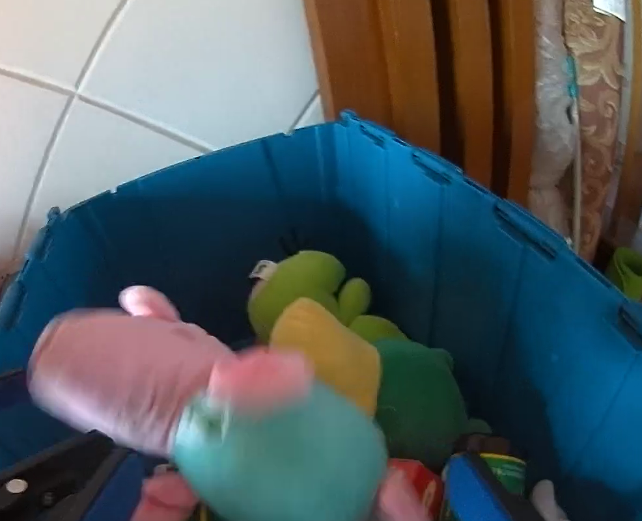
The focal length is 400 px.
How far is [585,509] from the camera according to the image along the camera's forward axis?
7.21 inches

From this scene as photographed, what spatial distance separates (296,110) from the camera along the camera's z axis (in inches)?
30.59

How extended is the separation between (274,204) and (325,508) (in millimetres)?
430

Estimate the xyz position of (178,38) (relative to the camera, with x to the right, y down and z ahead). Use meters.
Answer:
(-0.245, -0.420, 0.622)

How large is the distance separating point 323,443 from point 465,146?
0.770 m

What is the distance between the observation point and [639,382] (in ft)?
0.511

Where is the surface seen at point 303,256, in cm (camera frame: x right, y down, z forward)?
(-2.0, -0.4, 45.3)

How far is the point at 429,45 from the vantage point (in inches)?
25.24

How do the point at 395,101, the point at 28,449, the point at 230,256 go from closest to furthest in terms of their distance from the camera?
1. the point at 28,449
2. the point at 230,256
3. the point at 395,101

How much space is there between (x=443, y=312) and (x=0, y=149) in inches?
31.16

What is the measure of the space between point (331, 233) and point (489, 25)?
0.560 m

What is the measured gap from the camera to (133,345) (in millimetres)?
168

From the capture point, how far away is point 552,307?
221 millimetres

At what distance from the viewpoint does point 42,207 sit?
655 millimetres

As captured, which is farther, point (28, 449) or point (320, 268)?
point (320, 268)

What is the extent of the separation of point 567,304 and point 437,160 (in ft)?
0.557

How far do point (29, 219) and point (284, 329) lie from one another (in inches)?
27.11

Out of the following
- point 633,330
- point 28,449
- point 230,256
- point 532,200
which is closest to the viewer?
point 633,330

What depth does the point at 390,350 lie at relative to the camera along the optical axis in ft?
0.996

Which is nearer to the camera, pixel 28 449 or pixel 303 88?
pixel 28 449

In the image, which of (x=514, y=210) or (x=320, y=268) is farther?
(x=320, y=268)

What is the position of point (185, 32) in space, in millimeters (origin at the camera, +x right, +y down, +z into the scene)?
(-232, -431, 622)

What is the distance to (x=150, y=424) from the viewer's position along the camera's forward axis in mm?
159
